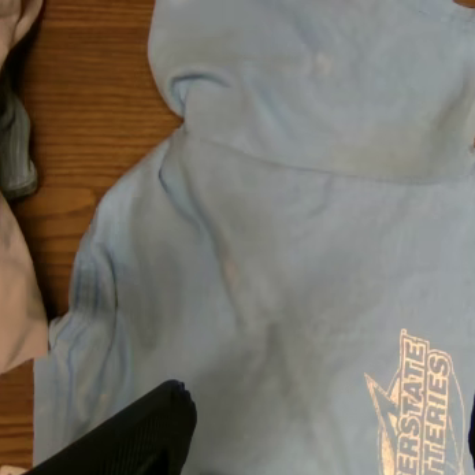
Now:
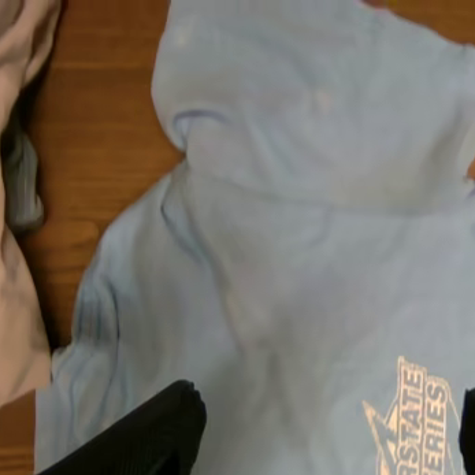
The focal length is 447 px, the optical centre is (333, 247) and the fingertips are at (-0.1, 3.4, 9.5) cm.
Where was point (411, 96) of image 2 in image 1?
[417, 61]
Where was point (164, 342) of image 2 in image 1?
[163, 312]
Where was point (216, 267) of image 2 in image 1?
[216, 236]
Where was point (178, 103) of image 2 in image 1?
[176, 65]
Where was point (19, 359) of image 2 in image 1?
[16, 328]
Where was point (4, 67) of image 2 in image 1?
out of view
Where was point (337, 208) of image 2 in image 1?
[340, 177]
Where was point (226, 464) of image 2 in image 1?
[226, 434]
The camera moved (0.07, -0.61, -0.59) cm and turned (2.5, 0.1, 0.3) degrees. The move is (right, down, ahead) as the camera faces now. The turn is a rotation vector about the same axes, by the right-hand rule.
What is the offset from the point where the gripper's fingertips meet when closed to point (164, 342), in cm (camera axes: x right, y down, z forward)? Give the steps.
In image 1: (163, 312)
Lens distortion: small
Corrected for the turn = (163, 312) rotated by (-2.5, -0.1, -0.3) degrees = (161, 333)
Disparity in y = 333 - 342 = -9 px, too small to triangulate
Depth by eye: about 25.1 cm
Right of the camera = (x - centre x) * depth / focal length = (164 - 333) * 25.1 / 447 = -9.5 cm
Down from the camera = (y - centre y) * depth / focal length = (342 - 247) * 25.1 / 447 = 5.3 cm
Offset = (right, down, depth) - fingertips = (-9.5, 5.3, 25.1) - (-0.1, 3.4, 9.5) = (-9.4, 1.9, 15.6) cm
Is that point where the fingertips would close? no
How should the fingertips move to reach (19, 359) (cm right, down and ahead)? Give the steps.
In image 1: (16, 328)
Lens distortion: small
Corrected for the turn = (16, 328) rotated by (-2.5, -0.1, -0.3) degrees = (12, 350)
Disparity in y = 350 - 359 = -9 px, too small to triangulate
Depth by eye: about 21.5 cm
Right of the camera: about -15.3 cm
Down from the camera: about 5.5 cm
Offset = (right, down, depth) - fingertips = (-15.3, 5.5, 21.5) - (-0.1, 3.4, 9.5) = (-15.2, 2.1, 12.0) cm
Is that point where the fingertips would close? no
